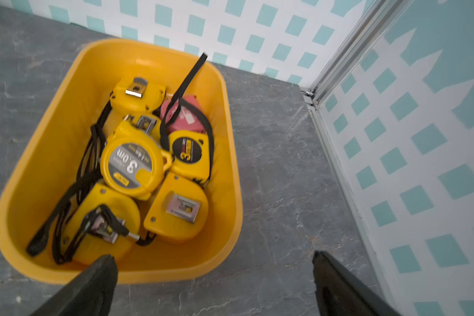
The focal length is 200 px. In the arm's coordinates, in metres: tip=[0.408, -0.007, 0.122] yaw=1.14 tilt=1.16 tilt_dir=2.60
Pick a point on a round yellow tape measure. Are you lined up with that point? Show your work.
Round yellow tape measure: at (131, 167)
Going straight down, the gripper lands at: (180, 298)
Gap right in the picture ≈ -0.063 m
Gap up in the picture ≈ 0.092 m
Picture right, in the arm's axes = (cos(yaw), sin(yaw)) = (cos(1.14), sin(1.14)) = (0.418, 0.909)
Picture up, in the arm's axes = (-sin(yaw), cos(yaw)) = (-0.909, 0.418)
Move = gap right · picture right + gap up · picture up = -0.063 · (0.418, 0.909) + 0.092 · (-0.909, 0.418) = (-0.110, -0.019) m
Goal = tip + move = (0.408, -0.007) + (-0.110, -0.019) = (0.298, -0.026) m
Length of the move = √((-0.110)² + (-0.019)²) = 0.112 m
Lined up (within 0.02 m)? 0.112 ≥ 0.02, so no
